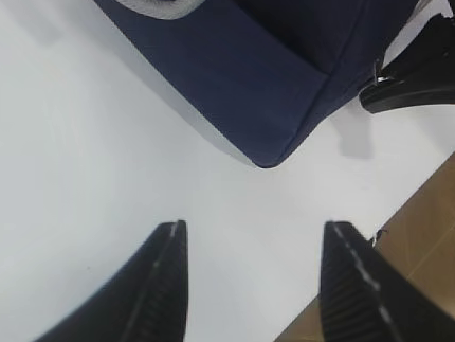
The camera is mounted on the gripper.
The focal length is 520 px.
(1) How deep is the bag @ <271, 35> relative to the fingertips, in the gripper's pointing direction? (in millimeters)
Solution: 167
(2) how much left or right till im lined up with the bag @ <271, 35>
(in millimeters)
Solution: 9 to the right
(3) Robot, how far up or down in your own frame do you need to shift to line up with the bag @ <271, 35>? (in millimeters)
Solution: 21 up
